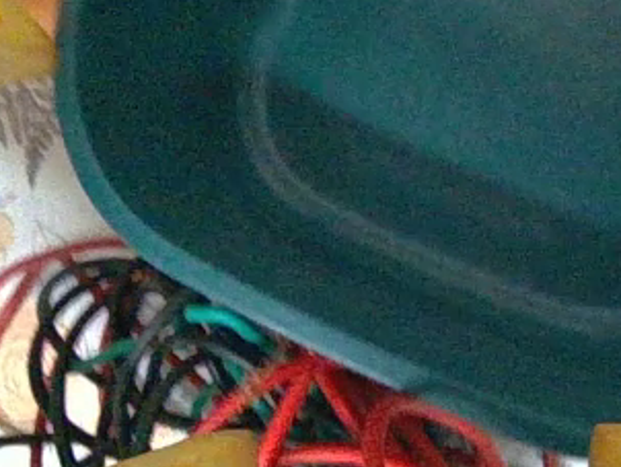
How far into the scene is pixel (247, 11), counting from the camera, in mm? 217 millimeters from the camera.
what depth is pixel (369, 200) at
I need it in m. It's about 0.209 meters away.
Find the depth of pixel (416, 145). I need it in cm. 20.5 centimeters, roughly.
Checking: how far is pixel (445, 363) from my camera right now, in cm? About 14.3 centimeters from the camera.
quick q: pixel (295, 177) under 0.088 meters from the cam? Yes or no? No.
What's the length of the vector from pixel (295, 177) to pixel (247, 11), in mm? Just about 47 millimeters.
